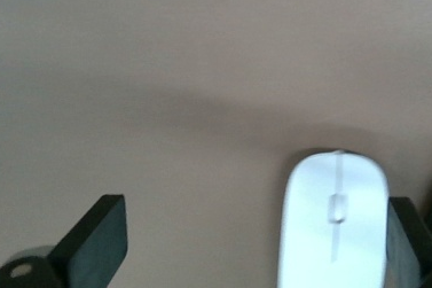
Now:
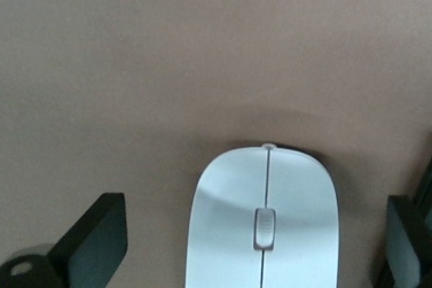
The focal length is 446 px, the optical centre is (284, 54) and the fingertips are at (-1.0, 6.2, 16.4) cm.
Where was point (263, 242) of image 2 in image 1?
[336, 217]
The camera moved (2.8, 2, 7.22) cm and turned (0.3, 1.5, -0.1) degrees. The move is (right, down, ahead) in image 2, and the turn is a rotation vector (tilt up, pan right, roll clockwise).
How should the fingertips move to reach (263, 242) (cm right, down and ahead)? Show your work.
In image 1: (336, 217)
Lens distortion: small
Corrected for the turn = (336, 217) rotated by (-0.3, -1.5, 0.1) degrees = (324, 219)
Shift in x = 324 − 263 = 61 px
Pixels from centre = 324 − 284 = 40 px
Depth = (focal length × move right − pixels from centre × move ahead) ÷ shift = (446 × 2.8 − 40 × 7.22) ÷ 61 = (1248.8 − 288.8) ÷ 61 = 960 ÷ 61 = 15.7 cm
Right of the camera = (x − centre x) × depth ÷ focal length = (263 − 284) × 15.7 ÷ 446 = -0.7 cm
Down from the camera = (y − centre y) × depth ÷ focal length = (242 − 54) × 15.7 ÷ 446 = 6.6 cm
From the fingertips = (right, down, depth) − fingertips = (-0.7, 6.6, 15.7) − (-1.0, 6.2, 16.4) = (0.3, 0.4, -0.7) cm
Between the fingers? yes
